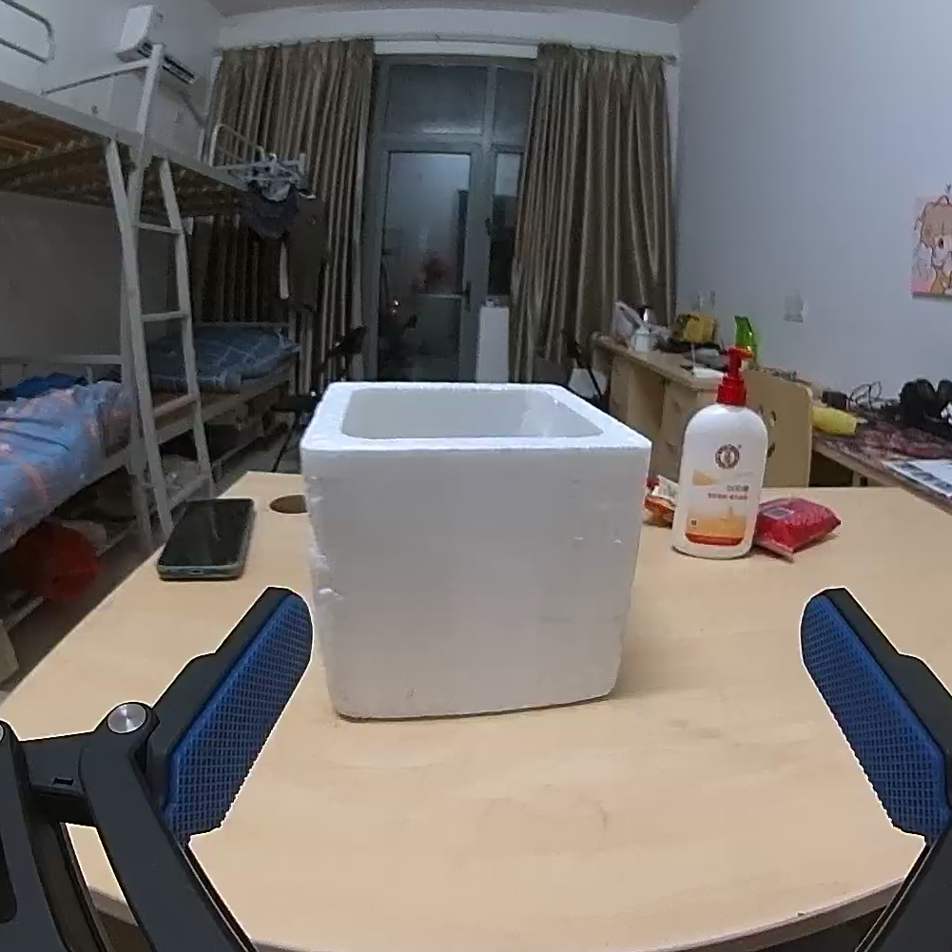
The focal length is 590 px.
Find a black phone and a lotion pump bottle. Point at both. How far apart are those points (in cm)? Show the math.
Black phone: pixel (205, 538), depth ≈ 45.2 cm
Lotion pump bottle: pixel (720, 474), depth ≈ 51.7 cm
Gap across the image ≈ 46.6 cm
Depth gap = 51.7 - 45.2 = 6.5 cm
Straight-line distance = sqrt(gap across the image^2 + depth gap^2) = sqrt(46.6^2 + 6.5^2) = 47.1 cm
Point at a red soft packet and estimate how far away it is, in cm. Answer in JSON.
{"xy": [795, 523], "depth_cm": 54.7}
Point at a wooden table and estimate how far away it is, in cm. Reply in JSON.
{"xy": [646, 786], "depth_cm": 25.4}
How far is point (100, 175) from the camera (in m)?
1.70
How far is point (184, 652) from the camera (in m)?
0.31
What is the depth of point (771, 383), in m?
1.25
